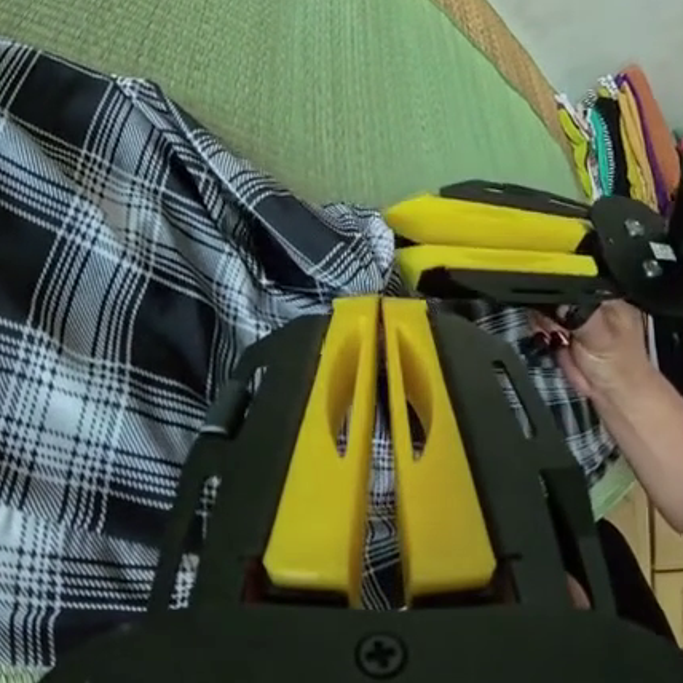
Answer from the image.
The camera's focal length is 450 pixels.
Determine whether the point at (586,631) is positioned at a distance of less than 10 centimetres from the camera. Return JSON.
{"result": true}

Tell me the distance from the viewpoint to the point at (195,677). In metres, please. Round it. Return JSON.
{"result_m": 0.05}

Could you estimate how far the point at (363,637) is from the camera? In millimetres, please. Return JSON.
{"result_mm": 51}

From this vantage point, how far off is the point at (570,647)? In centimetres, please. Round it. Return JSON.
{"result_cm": 5}

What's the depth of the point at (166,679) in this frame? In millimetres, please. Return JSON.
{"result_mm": 46}

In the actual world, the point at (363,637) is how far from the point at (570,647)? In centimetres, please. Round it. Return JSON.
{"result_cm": 3}

